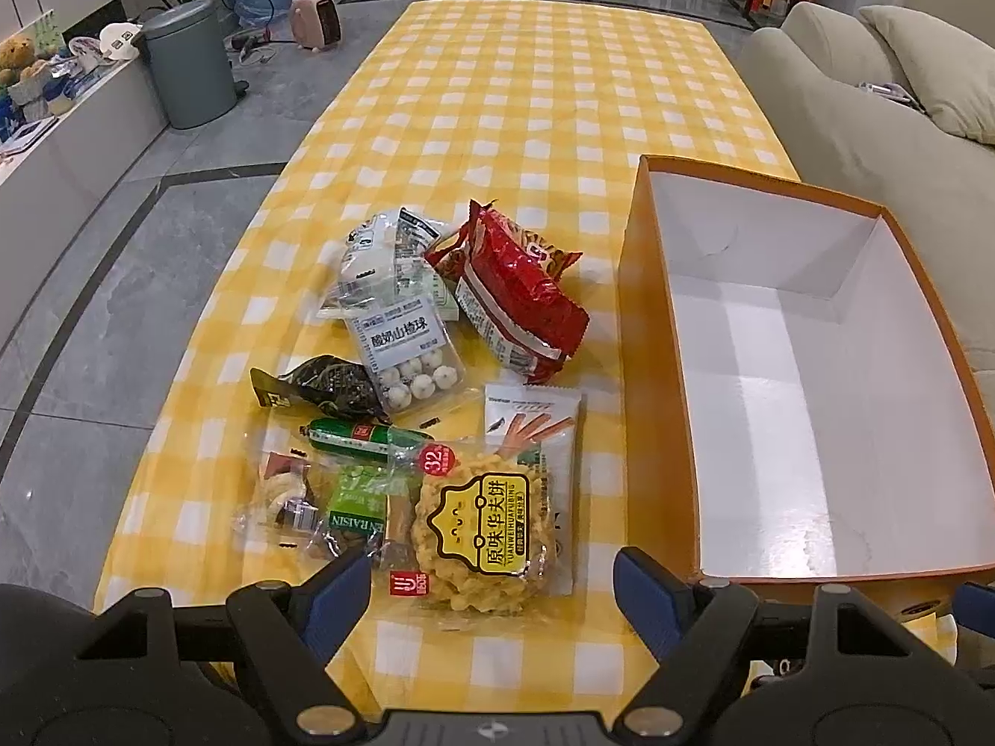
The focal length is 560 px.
- Suppose a life-size photo of the small packet @ (404, 343) is scaled to the real-world size of the grey bin @ (184, 40). Does it get enlarged?
= yes
- Suppose the arm on whichever side of the frame is closer handles the box @ (810, 437). Is that the left-side arm?
= no
- Lit by the same flash from equal distance, which of the small packet @ (404, 343) or the grey bin @ (184, 40) would block more of the light?
= the grey bin
- If the goal is to get the box @ (810, 437) nearer the photo's vertical midline, should I tap its left or right side?
= right
